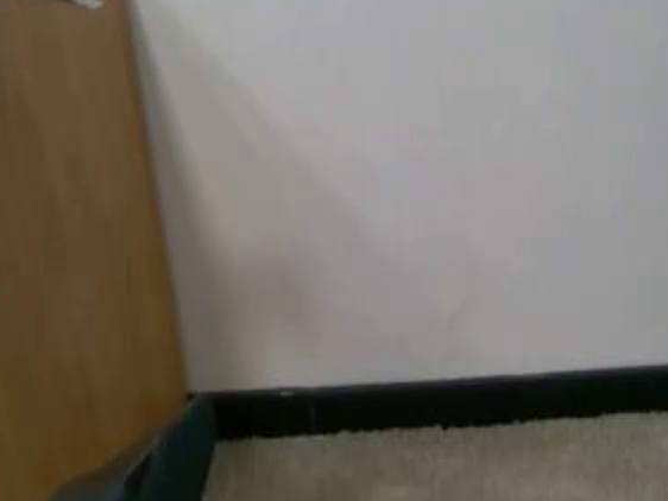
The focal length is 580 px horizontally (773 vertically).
Prompt: At what distance from the camera does the spot at 249,239 appear, in centimeters?
Response: 69.7 centimeters

Prompt: At what distance from the camera does the spot at 98,31 appear, in centimeters?
Response: 57.8 centimeters

Prompt: At what distance from the camera does the spot at 51,94 appear, in centimeters?
Response: 49.7 centimeters

